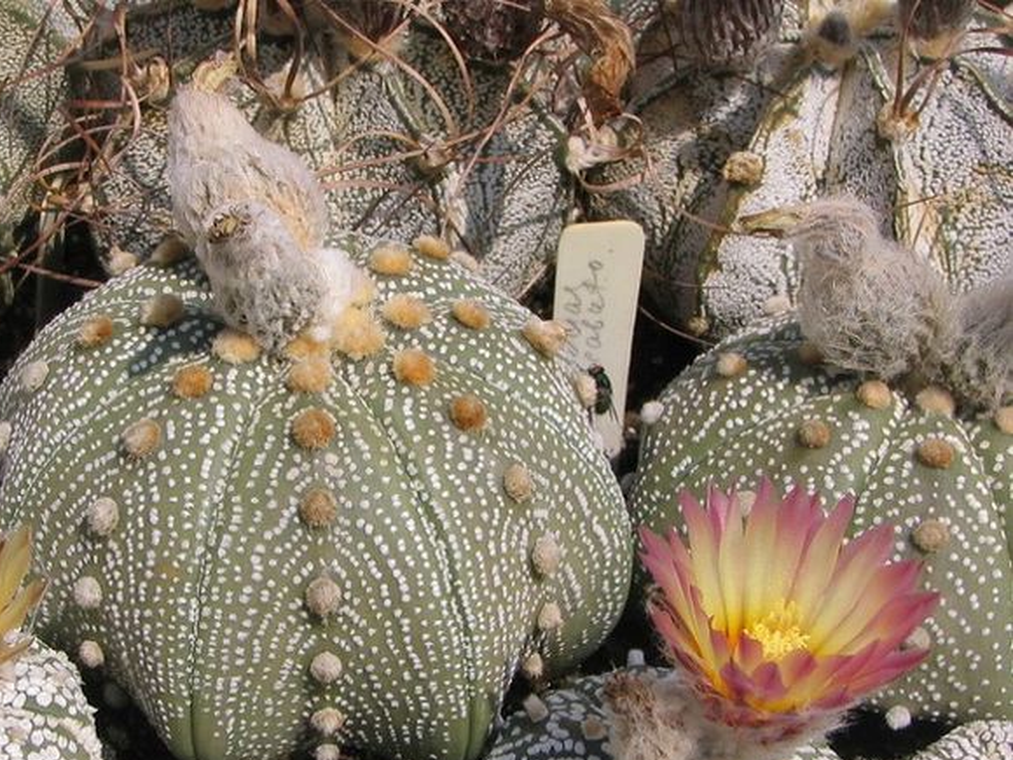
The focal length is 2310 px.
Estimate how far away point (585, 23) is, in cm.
40.6
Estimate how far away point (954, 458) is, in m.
0.38
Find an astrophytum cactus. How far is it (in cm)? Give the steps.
Pixel: (304, 483)
Opposite edges: (100, 289), (509, 682)
Apparent span = sqrt((509 - 100)^2 + (682 - 289)^2) = 567 px
True span ≈ 9.1 cm
Depth = focal length * true span / apparent span = 2310 * 9.1 / 567 = 37.1 cm
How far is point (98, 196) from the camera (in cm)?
43.8
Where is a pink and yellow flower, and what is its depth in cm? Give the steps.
Pixel: (781, 605)
Opposite edges: (641, 559), (924, 650)
Apparent span = sqrt((924 - 641)^2 + (650 - 559)^2) = 297 px
True span ≈ 4.4 cm
Depth = focal length * true span / apparent span = 2310 * 4.4 / 297 = 34.2 cm
